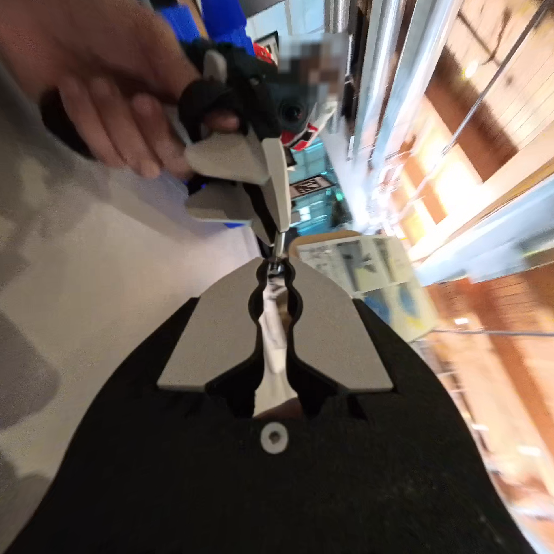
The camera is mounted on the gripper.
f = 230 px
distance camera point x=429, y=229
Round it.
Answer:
about 413 cm
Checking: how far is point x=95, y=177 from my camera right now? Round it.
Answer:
about 19 cm
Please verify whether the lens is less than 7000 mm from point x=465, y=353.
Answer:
yes
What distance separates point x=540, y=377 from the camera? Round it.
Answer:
about 312 cm
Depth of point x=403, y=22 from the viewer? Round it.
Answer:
about 308 cm
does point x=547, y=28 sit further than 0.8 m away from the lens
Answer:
yes
